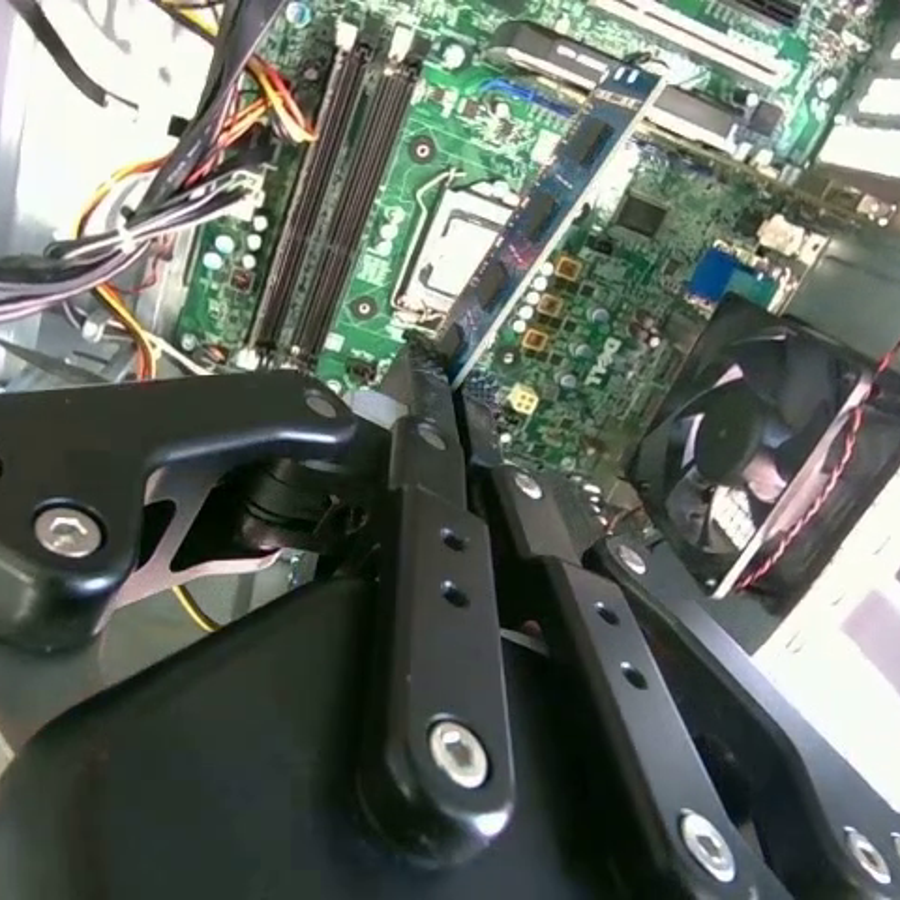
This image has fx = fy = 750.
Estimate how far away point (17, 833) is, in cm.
5.2
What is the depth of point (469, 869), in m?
0.06
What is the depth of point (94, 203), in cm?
32.0
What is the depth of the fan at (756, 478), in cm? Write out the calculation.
True size ≈ 9.2 cm
Edges: (699, 578), (833, 344)
Apparent size = √((833 - 699)² + (578 - 344)²) = 270 px
Depth = focal length · true size / apparent size = 750 · 9.2 / 270 = 25.6 cm
